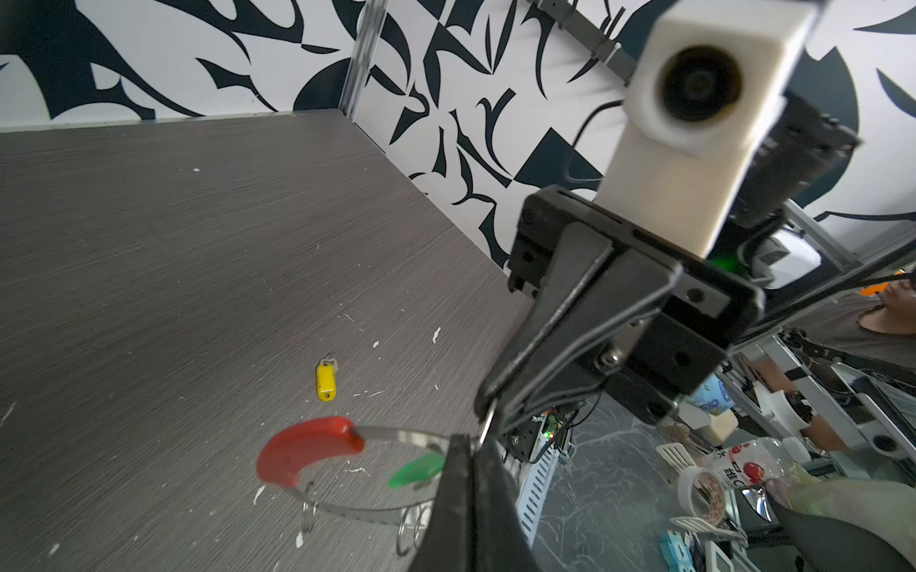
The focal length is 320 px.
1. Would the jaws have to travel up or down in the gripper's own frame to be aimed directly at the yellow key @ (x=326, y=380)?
down
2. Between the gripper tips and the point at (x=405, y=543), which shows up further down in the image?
the point at (x=405, y=543)
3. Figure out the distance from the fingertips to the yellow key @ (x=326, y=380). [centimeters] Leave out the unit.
38.6
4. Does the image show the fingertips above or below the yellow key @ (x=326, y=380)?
below
